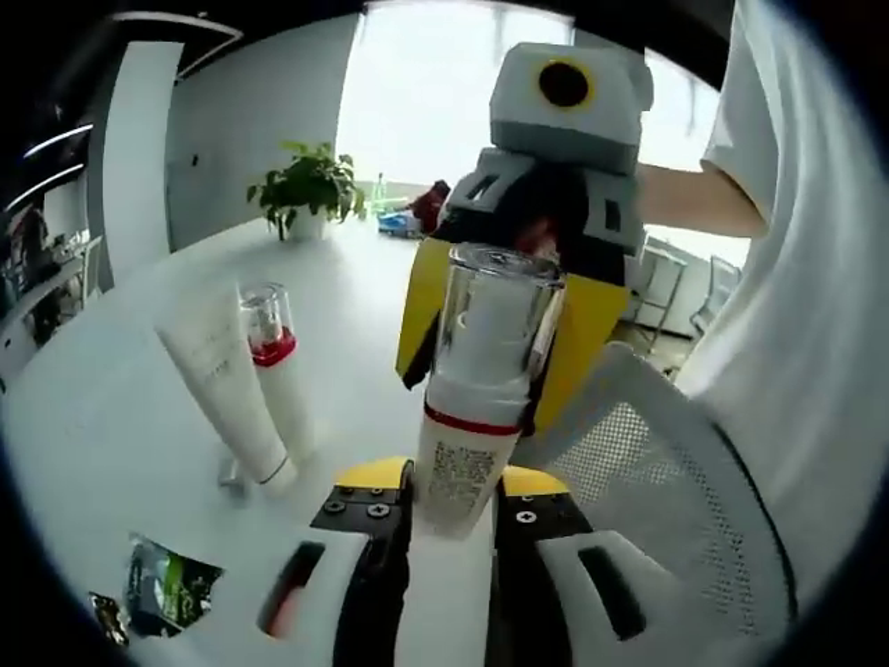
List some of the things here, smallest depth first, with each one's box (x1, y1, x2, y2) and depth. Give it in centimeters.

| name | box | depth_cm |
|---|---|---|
| white squeeze tube | [415, 243, 564, 538] | 6.3 |
| white squeeze tube | [156, 286, 296, 493] | 12.2 |
| white squeeze tube | [240, 282, 314, 467] | 17.6 |
| green potted plant | [247, 142, 365, 240] | 74.3 |
| clear plastic bottle | [368, 172, 386, 215] | 141.3 |

